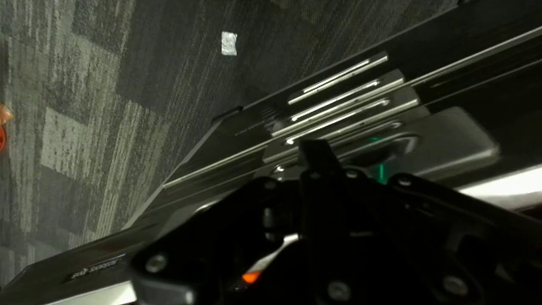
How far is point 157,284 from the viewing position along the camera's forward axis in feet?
0.263

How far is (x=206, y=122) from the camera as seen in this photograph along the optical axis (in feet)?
3.958

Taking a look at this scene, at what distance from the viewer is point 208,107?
117.7cm

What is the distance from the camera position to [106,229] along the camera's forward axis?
1.572 meters

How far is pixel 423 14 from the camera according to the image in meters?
0.897

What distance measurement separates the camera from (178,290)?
79 mm
